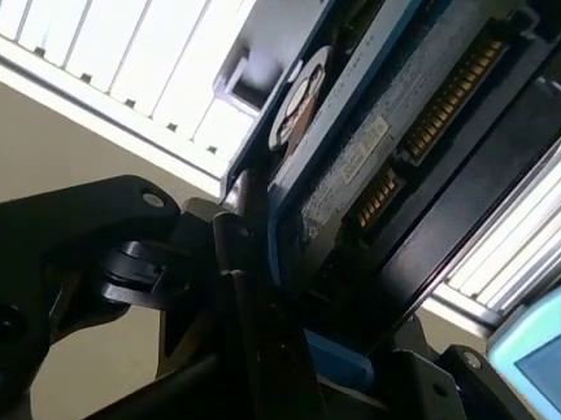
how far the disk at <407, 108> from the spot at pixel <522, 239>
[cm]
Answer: 46.9
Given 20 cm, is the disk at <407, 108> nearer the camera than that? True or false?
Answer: True
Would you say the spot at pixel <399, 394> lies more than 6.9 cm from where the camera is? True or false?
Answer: True
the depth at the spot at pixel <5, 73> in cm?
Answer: 43.3
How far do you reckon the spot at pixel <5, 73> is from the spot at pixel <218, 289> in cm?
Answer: 42.3
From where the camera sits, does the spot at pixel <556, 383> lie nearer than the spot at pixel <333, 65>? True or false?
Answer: False
